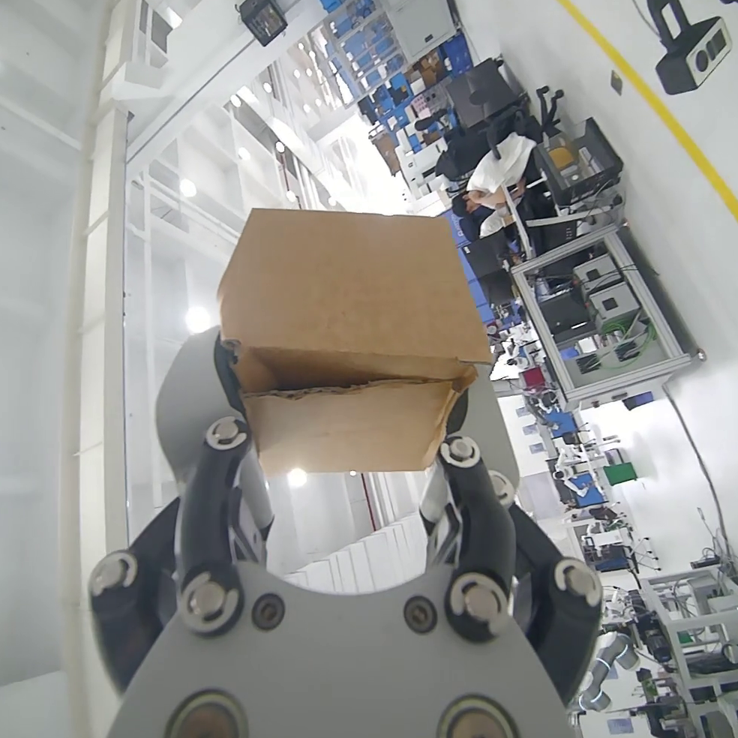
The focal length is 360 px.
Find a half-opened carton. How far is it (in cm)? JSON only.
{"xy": [354, 334], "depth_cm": 10.1}
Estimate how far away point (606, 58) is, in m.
1.96
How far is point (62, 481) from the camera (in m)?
4.34
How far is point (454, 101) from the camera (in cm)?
397.0
